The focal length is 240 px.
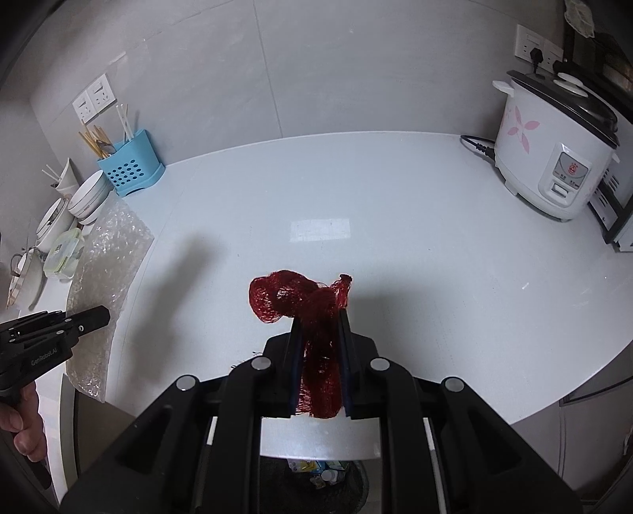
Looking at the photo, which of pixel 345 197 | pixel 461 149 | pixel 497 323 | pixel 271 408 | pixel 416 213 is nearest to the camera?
pixel 271 408

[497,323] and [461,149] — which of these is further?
[461,149]

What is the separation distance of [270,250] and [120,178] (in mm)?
496

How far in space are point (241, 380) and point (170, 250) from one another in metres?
0.347

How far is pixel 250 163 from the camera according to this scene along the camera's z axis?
444mm

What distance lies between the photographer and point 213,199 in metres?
0.394

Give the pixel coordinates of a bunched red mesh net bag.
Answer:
[305, 308]

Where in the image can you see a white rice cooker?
(550, 158)

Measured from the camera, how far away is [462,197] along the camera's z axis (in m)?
0.336

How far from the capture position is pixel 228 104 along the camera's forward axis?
408 millimetres

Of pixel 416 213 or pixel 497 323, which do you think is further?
pixel 416 213

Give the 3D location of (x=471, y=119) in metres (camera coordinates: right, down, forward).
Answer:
(0.338, -0.314, 0.412)

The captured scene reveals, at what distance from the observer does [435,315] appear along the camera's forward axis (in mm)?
238

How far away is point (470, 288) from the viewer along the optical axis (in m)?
0.249

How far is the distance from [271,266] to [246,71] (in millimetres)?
383

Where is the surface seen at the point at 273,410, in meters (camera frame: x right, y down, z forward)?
(-0.016, 0.048, 0.065)

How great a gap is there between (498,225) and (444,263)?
131mm

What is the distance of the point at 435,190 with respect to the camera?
13.68 inches

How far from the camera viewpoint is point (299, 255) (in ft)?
0.991
